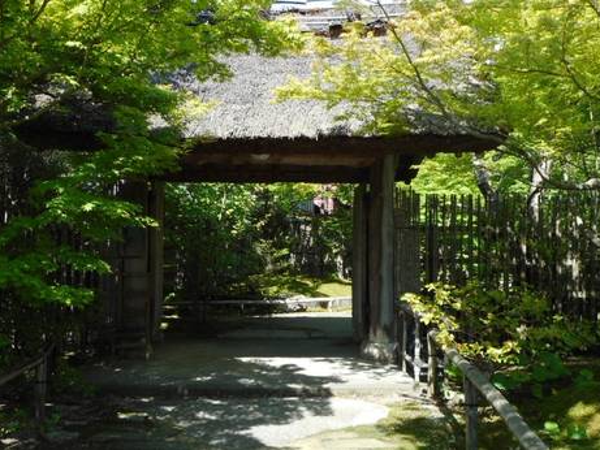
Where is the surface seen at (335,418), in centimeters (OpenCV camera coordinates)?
(33, 180, 641)

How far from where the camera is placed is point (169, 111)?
6111 mm

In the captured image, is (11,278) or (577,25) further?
(577,25)

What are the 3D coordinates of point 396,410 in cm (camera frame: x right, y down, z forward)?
(93, 179, 667)

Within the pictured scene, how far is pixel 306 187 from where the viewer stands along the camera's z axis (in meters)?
18.6

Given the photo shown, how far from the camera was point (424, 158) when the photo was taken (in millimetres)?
10482

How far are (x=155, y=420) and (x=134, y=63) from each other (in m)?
3.23

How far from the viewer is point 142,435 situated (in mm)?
5777

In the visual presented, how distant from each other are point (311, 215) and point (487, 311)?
45.7 ft

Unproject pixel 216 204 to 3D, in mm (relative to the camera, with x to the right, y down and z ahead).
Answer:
(-1909, -462, 15573)

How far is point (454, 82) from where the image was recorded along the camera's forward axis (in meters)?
6.76

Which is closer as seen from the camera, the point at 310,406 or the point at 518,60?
the point at 518,60

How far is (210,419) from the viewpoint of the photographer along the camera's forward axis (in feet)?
20.7

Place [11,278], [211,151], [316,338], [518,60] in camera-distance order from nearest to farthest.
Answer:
[11,278] → [518,60] → [211,151] → [316,338]

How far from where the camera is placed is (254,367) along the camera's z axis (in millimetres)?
8372

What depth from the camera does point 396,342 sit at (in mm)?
8628

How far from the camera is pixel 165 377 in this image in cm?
765

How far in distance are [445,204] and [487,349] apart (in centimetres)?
306

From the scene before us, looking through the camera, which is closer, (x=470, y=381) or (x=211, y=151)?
(x=470, y=381)

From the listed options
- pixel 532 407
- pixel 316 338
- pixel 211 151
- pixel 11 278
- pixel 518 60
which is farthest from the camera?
pixel 316 338

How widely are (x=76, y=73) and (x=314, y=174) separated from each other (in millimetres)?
5870

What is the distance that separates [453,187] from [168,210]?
6106mm

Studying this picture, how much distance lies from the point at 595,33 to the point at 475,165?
7.76 metres
